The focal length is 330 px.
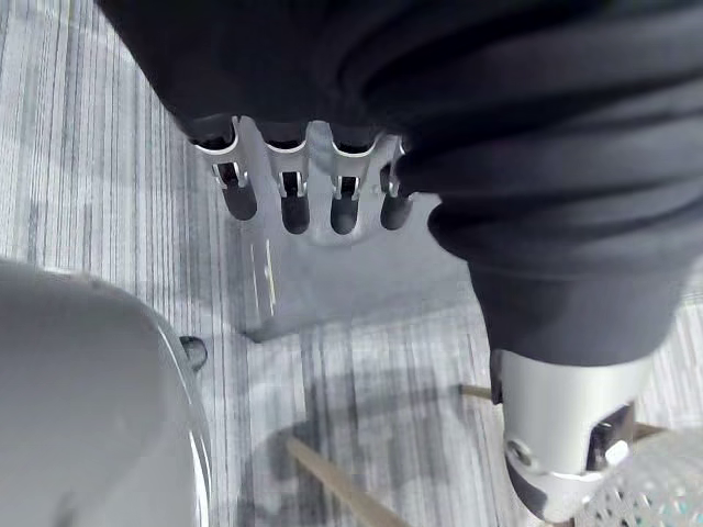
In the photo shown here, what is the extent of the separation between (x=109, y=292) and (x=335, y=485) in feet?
1.344

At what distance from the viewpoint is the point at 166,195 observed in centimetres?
57.7

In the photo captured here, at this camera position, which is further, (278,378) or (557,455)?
(278,378)

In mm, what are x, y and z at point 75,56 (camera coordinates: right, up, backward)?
(-489, 376, -563)

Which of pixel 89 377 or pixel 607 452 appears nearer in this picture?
pixel 607 452

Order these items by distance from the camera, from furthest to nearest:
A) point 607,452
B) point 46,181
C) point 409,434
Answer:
point 409,434 → point 46,181 → point 607,452

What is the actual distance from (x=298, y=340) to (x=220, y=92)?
0.578 m

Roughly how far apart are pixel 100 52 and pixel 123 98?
3.73 inches

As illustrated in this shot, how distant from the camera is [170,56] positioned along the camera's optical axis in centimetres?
6.4

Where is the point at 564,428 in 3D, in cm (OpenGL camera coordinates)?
(6.4, -4.8, -10.4)

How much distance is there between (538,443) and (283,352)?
53.7 cm

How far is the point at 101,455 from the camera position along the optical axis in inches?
5.35

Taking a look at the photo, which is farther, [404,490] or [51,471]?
[404,490]

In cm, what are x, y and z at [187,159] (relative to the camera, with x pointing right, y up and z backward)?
(-31.3, 20.9, -60.3)

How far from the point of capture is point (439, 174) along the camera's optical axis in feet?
0.204

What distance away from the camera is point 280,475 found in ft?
1.842

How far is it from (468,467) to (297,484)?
36.3 cm

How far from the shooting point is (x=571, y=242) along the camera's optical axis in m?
0.060

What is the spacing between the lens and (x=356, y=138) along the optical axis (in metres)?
0.111

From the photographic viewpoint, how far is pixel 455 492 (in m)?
0.675

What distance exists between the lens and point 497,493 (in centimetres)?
71.4

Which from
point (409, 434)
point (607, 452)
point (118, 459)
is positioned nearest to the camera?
point (607, 452)

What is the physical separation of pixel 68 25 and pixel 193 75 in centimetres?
79.5
